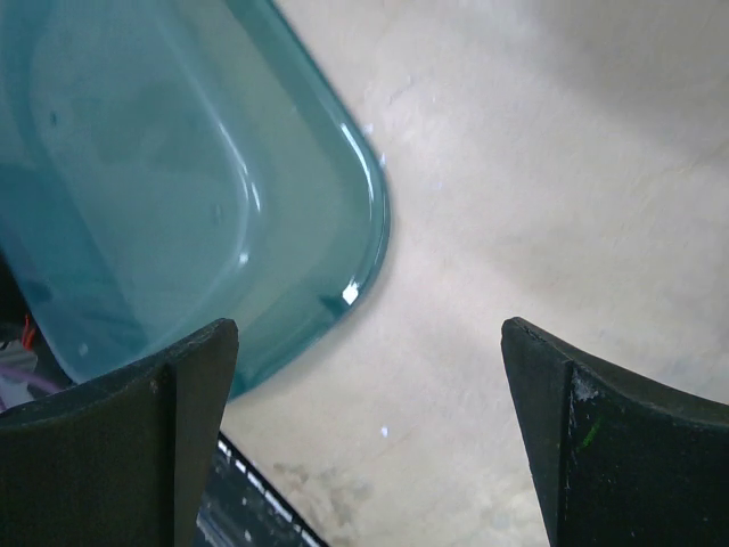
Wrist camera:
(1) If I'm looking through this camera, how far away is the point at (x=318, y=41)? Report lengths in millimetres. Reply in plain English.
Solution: The estimated depth of the point at (x=318, y=41) from the camera is 273 millimetres.
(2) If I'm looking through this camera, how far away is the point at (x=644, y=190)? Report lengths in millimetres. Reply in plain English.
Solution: The estimated depth of the point at (x=644, y=190) from the camera is 211 millimetres.
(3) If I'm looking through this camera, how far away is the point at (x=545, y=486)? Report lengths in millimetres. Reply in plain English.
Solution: The estimated depth of the point at (x=545, y=486) from the camera is 113 millimetres.
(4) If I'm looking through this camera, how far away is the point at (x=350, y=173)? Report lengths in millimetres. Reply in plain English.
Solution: The estimated depth of the point at (x=350, y=173) from the camera is 272 millimetres.
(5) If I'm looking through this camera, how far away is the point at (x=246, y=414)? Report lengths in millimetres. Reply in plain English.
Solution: The estimated depth of the point at (x=246, y=414) from the camera is 323 millimetres.
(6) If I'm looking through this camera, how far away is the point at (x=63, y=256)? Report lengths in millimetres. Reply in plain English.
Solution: The estimated depth of the point at (x=63, y=256) from the camera is 392 millimetres.
